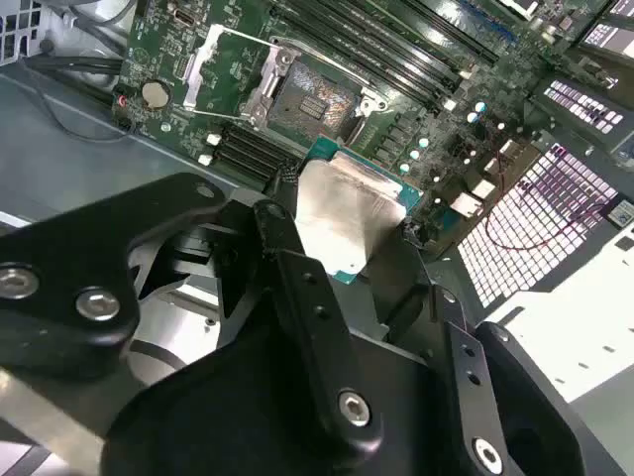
I'd like the distance from the camera to the cpu cover seen at (x=223, y=64).
296 mm
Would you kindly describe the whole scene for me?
A black robotic gripper is holding a flat, silver-topped chip with a green edge above a green circuit board. The board has an open metal-framed socket and rows of long dark slots, and it sits inside a grey metal case with perforated panels.
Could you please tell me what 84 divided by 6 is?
84 divided by 6 is 14.
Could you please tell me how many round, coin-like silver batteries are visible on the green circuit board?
There is one round, coin-like battery on the board.
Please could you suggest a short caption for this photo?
A black gripper holds a processor-like chip near an open socket on a green circuit board.
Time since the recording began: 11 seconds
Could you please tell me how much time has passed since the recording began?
11 seconds
